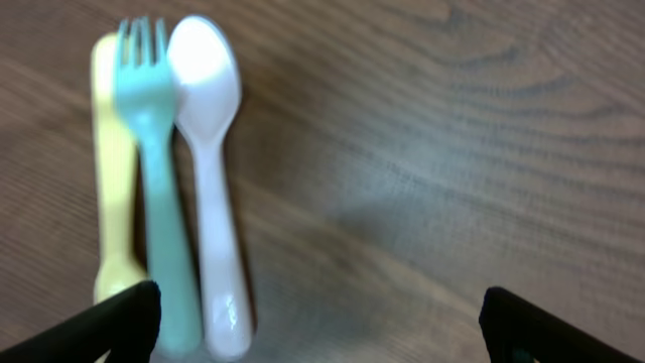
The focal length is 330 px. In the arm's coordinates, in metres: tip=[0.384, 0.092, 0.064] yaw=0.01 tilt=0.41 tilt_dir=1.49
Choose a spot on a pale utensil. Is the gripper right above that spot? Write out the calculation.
Pale utensil: at (122, 272)
Where the gripper would land: (315, 243)
Offset right in the image ≈ -0.092 m
Offset up in the image ≈ -0.013 m
Image right, in the arm's axes = (cos(yaw), sin(yaw)) = (cos(0.01), sin(0.01)) = (1.000, 0.010)
Image up, in the arm's axes = (-sin(yaw), cos(yaw)) = (-0.010, 1.000)
Move = offset right × image right + offset up × image up = -0.092 × (1.000, 0.010) + (-0.013) × (-0.010, 1.000) = (-0.092, -0.014) m
Goal = tip + move = (0.384, 0.092) + (-0.092, -0.014) = (0.292, 0.078) m
Length of the move = √((-0.092)² + (-0.014)²) = 0.093 m
Lined up (within 0.02 m)? 0.093 ≥ 0.02, so no
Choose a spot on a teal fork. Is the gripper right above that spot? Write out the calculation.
Teal fork: at (144, 91)
Where the gripper would land: (315, 243)
Offset right in the image ≈ -0.075 m
Offset up in the image ≈ 0.070 m
Image right, in the arm's axes = (cos(yaw), sin(yaw)) = (cos(0.01), sin(0.01)) = (1.000, 0.010)
Image up, in the arm's axes = (-sin(yaw), cos(yaw)) = (-0.010, 1.000)
Move = offset right × image right + offset up × image up = -0.075 × (1.000, 0.010) + 0.070 × (-0.010, 1.000) = (-0.076, 0.069) m
Goal = tip + move = (0.384, 0.092) + (-0.076, 0.069) = (0.308, 0.161) m
Length of the move = √((-0.076)² + 0.069²) = 0.103 m
Lined up (within 0.02 m)? 0.103 ≥ 0.02, so no
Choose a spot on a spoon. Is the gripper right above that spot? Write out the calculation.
Spoon: at (200, 53)
Where the gripper would land: (315, 243)
Offset right in the image ≈ -0.054 m
Offset up in the image ≈ 0.089 m
Image right, in the arm's axes = (cos(yaw), sin(yaw)) = (cos(0.01), sin(0.01)) = (1.000, 0.010)
Image up, in the arm's axes = (-sin(yaw), cos(yaw)) = (-0.010, 1.000)
Move = offset right × image right + offset up × image up = -0.054 × (1.000, 0.010) + 0.089 × (-0.010, 1.000) = (-0.055, 0.088) m
Goal = tip + move = (0.384, 0.092) + (-0.055, 0.088) = (0.329, 0.180) m
Length of the move = √((-0.055)² + 0.088²) = 0.104 m
Lined up (within 0.02 m)? 0.104 ≥ 0.02, so no
